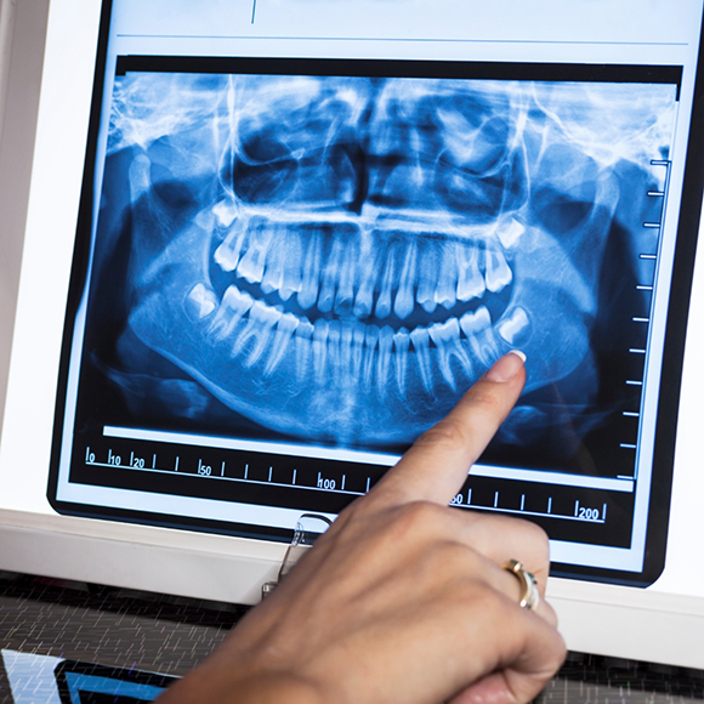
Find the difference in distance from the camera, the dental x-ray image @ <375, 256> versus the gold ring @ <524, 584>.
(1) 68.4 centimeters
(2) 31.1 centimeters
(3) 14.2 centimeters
3
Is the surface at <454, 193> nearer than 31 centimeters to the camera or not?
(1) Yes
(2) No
2
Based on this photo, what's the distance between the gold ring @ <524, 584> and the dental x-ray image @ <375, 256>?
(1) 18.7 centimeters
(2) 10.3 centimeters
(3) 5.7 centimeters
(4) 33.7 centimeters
1
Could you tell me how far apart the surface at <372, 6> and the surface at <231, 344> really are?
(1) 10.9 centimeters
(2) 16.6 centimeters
2
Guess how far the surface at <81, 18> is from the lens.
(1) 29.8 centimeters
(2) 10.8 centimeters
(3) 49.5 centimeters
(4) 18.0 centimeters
3
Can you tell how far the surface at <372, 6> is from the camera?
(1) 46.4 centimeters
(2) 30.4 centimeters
1
